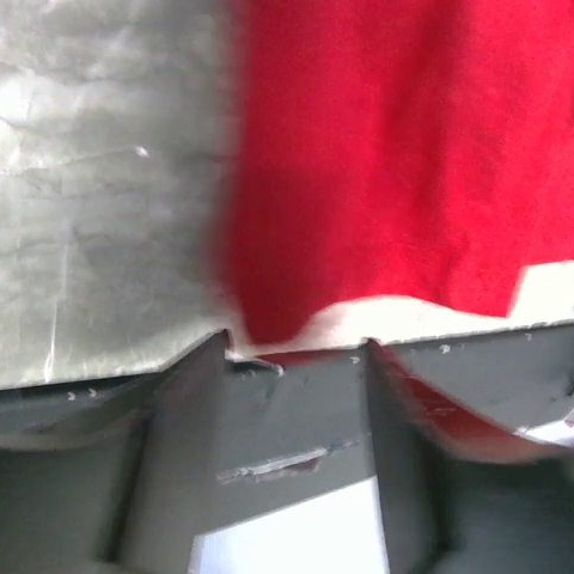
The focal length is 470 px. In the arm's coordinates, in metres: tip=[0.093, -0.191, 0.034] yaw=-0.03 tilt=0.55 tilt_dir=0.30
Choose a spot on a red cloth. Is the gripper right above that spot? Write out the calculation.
Red cloth: at (438, 146)
Going straight down, the gripper lands at: (260, 299)
Error right in the image ≈ 0.064 m
Error up in the image ≈ 0.047 m
Image right, in the arm's axes = (cos(yaw), sin(yaw)) = (cos(-0.03), sin(-0.03)) = (1.000, -0.030)
Image up, in the arm's axes = (-sin(yaw), cos(yaw)) = (0.030, 1.000)
Move = error right · image right + error up · image up = 0.064 · (1.000, -0.030) + 0.047 · (0.030, 1.000) = (0.065, 0.045) m
New position = tip + move = (0.093, -0.191) + (0.065, 0.045) = (0.158, -0.146) m
Length of the move = √(0.065² + 0.045²) = 0.079 m
Lined up (within 0.02 m)? 0.079 ≥ 0.02, so no
